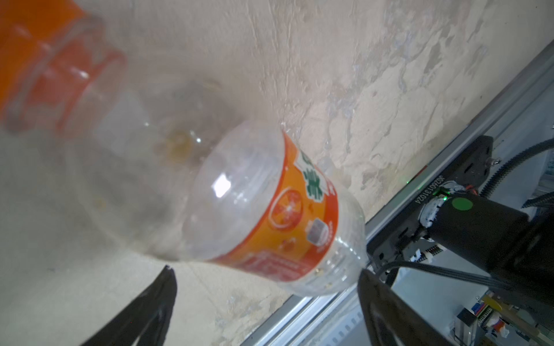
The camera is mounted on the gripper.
Length of the straight line joining the point at <434, 199> and the point at <116, 33>? In cm, please. Leave out the unit.
29
Relative to the camera, is the point at <365, 147> farther off than the point at <40, 322>? Answer yes or no.
Yes
Let me know whether the point at <107, 280> is farther from the camera than 25 cm. Answer yes or no.
No
Compare the point at <124, 302> with the point at <399, 120>: which one is closer to the camera?
point at <124, 302>
Checking: how far is the point at <434, 199> from my camera right now? In cm, please. Leave out the unit.
21
